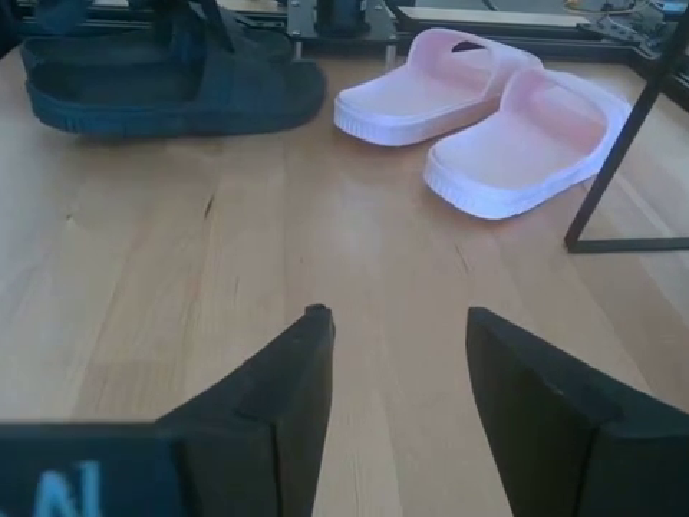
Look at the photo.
The estimated depth of pixel 458,84 from the camera is 430 mm.
The scene depth at pixel 487,75 is 419 mm.
In terms of distance to the camera, between pixel 541,178 and pixel 238,356 the larger belongs to pixel 541,178.
For pixel 108,91 versus pixel 56,290, the deeper object is pixel 108,91.
The distance from pixel 458,84 to pixel 487,75 is 26 mm.
Pixel 86,338 appears at a camera distance of 239 mm.
Pixel 86,338 and pixel 56,290 are 42 mm apart.
